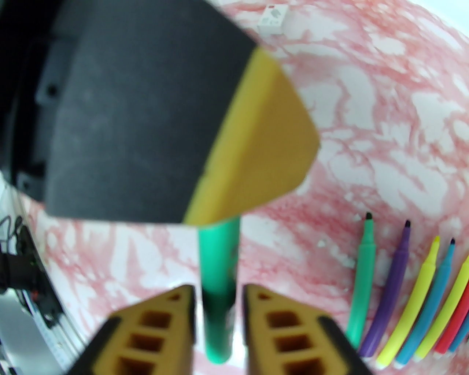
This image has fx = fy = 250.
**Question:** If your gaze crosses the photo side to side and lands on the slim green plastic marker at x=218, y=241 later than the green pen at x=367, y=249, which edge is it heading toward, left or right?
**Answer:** left

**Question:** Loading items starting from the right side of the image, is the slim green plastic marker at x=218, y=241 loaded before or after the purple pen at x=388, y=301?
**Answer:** after

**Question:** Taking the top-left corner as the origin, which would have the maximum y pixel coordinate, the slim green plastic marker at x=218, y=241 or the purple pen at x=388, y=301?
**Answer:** the purple pen

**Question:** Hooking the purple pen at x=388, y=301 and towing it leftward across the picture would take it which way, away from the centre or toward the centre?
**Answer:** toward the centre

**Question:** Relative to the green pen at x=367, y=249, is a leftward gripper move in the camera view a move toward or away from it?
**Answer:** away from

